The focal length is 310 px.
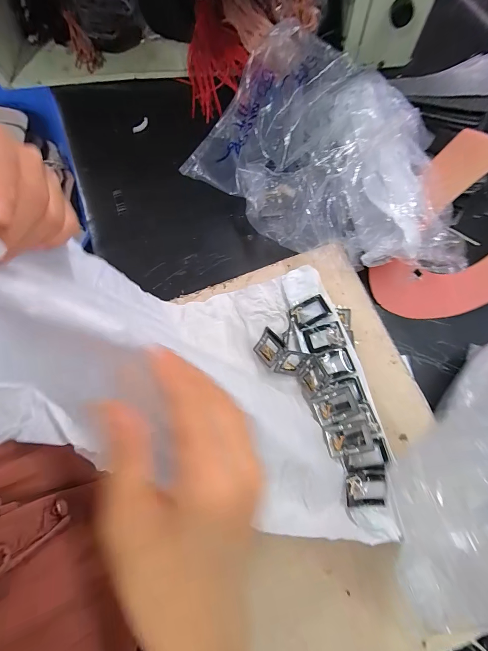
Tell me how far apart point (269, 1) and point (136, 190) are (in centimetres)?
35.9

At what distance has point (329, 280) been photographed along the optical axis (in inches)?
14.57

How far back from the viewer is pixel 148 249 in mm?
424

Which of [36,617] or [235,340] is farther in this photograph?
[235,340]

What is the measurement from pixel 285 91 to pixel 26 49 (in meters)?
0.50

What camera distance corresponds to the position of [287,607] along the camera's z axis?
0.28m

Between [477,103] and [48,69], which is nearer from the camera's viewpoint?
[477,103]

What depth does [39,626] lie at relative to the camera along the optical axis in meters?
0.17

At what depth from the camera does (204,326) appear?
354 mm

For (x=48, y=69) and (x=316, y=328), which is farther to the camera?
(x=48, y=69)

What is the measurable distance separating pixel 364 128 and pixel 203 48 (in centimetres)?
32.5

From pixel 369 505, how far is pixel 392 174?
1.096 feet

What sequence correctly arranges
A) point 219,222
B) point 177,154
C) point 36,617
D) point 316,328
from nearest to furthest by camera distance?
1. point 36,617
2. point 316,328
3. point 219,222
4. point 177,154

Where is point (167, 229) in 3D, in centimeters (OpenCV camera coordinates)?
(-10.8, -13.8, 43.8)

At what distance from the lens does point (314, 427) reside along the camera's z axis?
0.30m

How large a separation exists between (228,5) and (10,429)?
668 millimetres

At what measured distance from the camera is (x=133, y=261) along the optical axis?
0.41m

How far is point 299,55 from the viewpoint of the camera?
418 millimetres

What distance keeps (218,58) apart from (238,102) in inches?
4.79

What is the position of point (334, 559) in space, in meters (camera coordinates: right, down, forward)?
(0.085, 0.217, 0.297)

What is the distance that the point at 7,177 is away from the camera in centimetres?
17.6

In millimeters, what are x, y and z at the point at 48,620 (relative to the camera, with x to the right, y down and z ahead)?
(-105, 158, 176)

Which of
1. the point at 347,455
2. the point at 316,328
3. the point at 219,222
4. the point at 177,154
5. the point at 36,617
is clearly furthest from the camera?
the point at 177,154
